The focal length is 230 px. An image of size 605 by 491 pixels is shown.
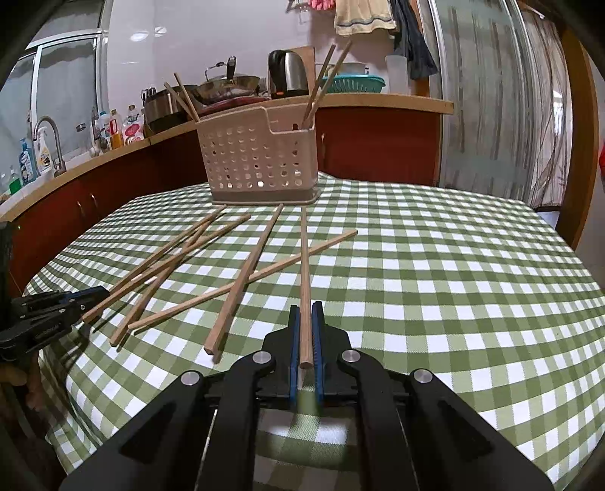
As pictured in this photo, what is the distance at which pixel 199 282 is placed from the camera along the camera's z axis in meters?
0.194

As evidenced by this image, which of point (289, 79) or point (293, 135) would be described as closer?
point (293, 135)

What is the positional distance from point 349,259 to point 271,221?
0.115 m

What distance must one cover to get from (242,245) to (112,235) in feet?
1.010

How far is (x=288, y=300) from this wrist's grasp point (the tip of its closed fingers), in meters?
0.042

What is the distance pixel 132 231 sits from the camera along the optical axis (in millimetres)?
321

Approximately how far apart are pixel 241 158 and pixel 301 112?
11.1 centimetres

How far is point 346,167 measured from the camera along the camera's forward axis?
639 mm

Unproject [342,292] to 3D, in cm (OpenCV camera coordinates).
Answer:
(2.9, 2.8, 17.1)

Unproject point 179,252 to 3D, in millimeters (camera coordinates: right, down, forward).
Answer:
(-135, -3, 226)

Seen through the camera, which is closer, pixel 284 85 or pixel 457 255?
pixel 457 255

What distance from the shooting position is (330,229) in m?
0.254

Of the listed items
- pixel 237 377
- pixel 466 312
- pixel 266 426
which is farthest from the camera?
pixel 466 312

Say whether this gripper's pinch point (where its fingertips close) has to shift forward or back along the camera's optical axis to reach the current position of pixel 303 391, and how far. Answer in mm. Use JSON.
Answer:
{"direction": "back", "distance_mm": 21}

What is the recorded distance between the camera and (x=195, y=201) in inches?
15.95

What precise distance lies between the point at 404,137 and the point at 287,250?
1.746ft

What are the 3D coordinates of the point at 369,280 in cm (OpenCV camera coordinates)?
(5.2, 2.0, 17.9)

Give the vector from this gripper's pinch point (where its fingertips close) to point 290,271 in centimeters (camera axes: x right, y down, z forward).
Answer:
(-1.2, -2.2, 6.8)

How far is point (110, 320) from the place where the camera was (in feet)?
0.507

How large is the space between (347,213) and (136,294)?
0.849ft

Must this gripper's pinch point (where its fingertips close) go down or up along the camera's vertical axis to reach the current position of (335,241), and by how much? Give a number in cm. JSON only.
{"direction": "up", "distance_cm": 5.0}

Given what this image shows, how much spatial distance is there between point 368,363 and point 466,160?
1589 millimetres

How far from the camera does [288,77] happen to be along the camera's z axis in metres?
0.645

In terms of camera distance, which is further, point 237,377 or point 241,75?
point 241,75

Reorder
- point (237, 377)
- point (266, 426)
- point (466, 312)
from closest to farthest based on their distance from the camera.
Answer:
point (237, 377) → point (266, 426) → point (466, 312)

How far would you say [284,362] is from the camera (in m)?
0.078

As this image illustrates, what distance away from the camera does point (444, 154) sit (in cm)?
112.6
